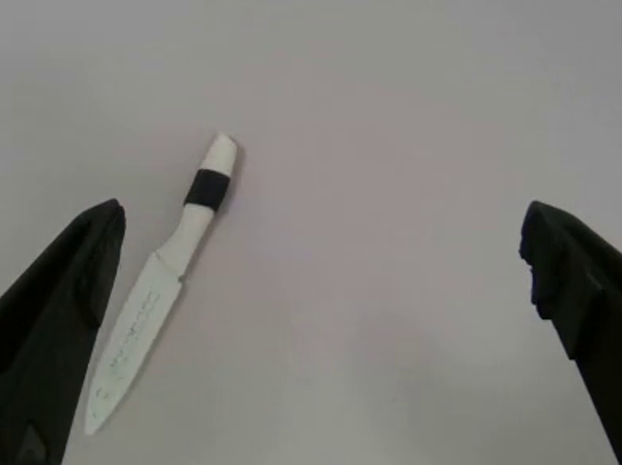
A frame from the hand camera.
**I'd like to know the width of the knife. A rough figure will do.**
0.03 meters

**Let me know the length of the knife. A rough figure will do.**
0.19 meters

